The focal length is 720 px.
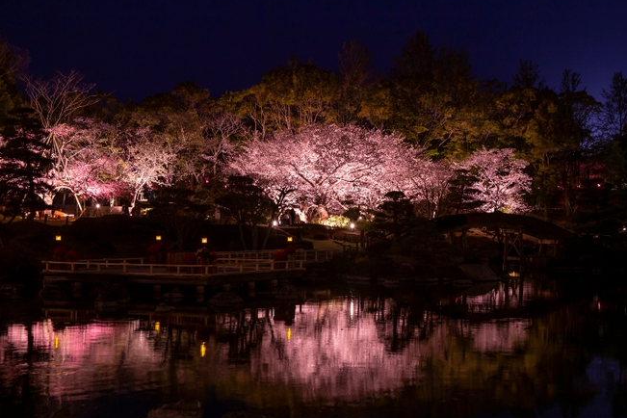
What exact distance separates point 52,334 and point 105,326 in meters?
1.77

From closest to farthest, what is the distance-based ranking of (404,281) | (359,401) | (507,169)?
(359,401), (404,281), (507,169)

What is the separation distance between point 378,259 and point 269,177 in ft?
37.2

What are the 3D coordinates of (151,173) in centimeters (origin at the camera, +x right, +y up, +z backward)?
(-1041, 226, -4653)

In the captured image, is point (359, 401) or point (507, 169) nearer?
point (359, 401)

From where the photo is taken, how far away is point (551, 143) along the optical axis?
50620mm

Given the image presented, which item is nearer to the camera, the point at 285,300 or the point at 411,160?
the point at 285,300

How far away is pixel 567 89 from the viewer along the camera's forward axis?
60.0 m

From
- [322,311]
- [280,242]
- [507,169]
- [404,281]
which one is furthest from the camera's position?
[507,169]

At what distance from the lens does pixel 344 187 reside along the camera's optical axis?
44.8 meters

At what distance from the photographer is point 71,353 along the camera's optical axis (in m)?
16.0

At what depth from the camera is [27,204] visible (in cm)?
3301

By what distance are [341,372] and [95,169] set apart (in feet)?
114

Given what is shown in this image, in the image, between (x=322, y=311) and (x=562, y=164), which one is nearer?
(x=322, y=311)

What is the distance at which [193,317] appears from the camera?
855 inches

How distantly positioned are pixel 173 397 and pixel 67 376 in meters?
2.69

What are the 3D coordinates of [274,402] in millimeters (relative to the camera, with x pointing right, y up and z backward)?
(-659, -3225, -12023)

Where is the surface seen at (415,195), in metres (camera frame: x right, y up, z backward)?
(6.69, 0.92, -47.19)

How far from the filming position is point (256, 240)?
38.6 meters

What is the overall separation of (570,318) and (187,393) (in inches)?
572

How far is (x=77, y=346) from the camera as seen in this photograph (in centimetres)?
1689

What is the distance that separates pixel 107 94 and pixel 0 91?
8.23 meters

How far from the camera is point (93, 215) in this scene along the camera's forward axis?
46.3m
